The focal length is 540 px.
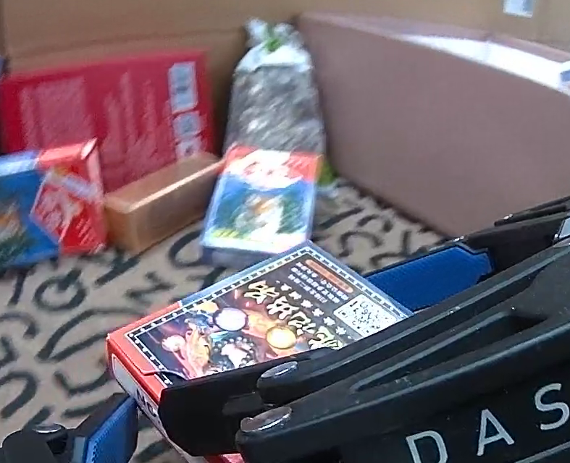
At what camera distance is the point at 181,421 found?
0.397 ft

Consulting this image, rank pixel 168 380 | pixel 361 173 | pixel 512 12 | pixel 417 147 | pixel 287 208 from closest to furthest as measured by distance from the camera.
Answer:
pixel 168 380 → pixel 287 208 → pixel 417 147 → pixel 361 173 → pixel 512 12

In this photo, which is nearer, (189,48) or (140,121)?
(140,121)

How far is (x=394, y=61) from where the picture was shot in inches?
13.60

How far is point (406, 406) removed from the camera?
67 millimetres

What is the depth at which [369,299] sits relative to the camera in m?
0.17

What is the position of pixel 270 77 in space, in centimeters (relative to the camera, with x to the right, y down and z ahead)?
(-0.9, -10.8, 37.1)

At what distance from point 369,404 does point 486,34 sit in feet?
2.02

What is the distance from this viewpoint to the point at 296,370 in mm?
87

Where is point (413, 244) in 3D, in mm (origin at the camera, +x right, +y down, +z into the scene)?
(82, 7, 338)

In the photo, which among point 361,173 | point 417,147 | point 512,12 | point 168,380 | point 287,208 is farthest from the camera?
point 512,12

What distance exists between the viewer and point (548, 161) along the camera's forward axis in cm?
27.2

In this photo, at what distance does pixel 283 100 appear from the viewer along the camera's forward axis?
0.37m

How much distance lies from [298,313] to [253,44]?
0.28 meters

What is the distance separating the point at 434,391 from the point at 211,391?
6.3 centimetres

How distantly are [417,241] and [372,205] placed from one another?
0.05m

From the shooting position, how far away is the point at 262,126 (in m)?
0.37

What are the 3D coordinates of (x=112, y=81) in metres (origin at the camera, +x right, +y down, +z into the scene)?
(-0.102, -0.092, 0.306)

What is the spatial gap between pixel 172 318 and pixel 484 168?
0.749 feet

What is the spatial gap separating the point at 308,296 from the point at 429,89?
21.2cm

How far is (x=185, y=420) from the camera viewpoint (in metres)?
0.12

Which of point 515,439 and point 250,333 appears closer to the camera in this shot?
point 515,439

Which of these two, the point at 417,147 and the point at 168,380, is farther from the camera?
the point at 417,147
